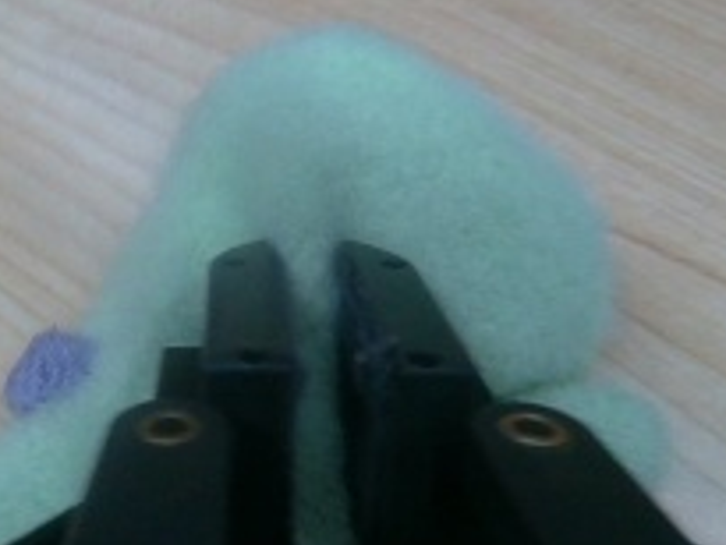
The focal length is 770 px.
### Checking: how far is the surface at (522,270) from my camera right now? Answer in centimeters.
9.6 centimeters

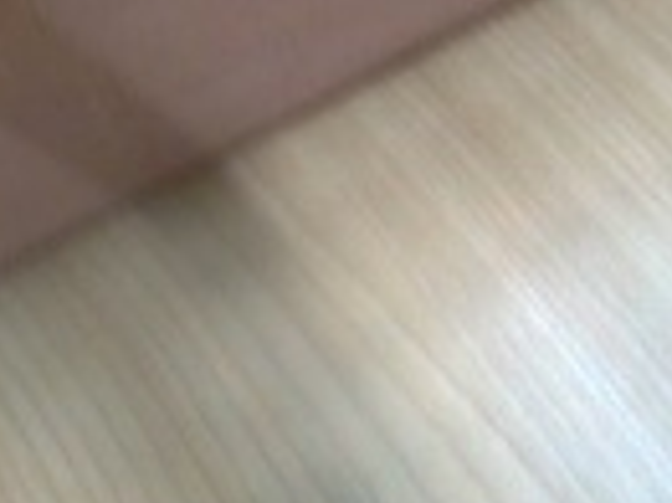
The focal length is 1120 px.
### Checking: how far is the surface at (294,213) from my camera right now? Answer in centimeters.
23.3 centimeters

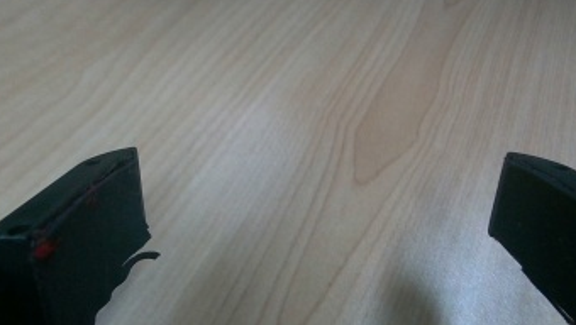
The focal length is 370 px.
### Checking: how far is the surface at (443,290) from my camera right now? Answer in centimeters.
11.2 centimeters

